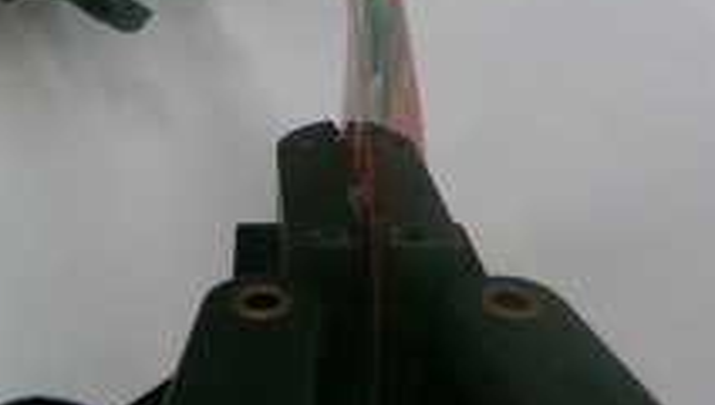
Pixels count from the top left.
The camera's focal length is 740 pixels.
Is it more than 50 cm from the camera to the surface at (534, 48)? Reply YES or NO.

NO

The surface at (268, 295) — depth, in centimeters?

About 7.4 cm from the camera.

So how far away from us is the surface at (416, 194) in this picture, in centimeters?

I'd estimate 9.1 cm.

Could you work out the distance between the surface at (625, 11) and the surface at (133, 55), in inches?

About 10.6 in apart.

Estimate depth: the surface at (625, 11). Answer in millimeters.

Close to 392 mm.

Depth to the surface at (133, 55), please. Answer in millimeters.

The camera is 409 mm from the surface at (133, 55).

